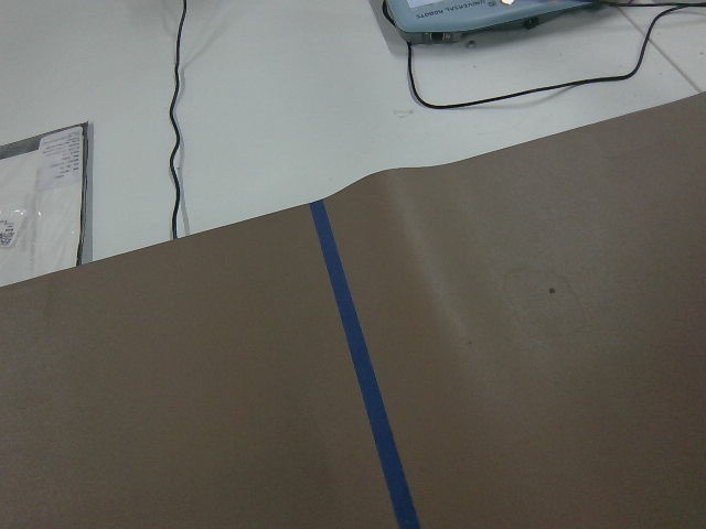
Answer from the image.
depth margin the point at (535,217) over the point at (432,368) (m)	0.045
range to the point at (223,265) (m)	0.342
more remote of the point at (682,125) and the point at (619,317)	point at (682,125)
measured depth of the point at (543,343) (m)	0.290
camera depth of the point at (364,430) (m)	0.276
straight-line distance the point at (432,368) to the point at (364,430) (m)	0.051
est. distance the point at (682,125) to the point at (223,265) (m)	0.335
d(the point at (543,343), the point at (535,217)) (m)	0.088
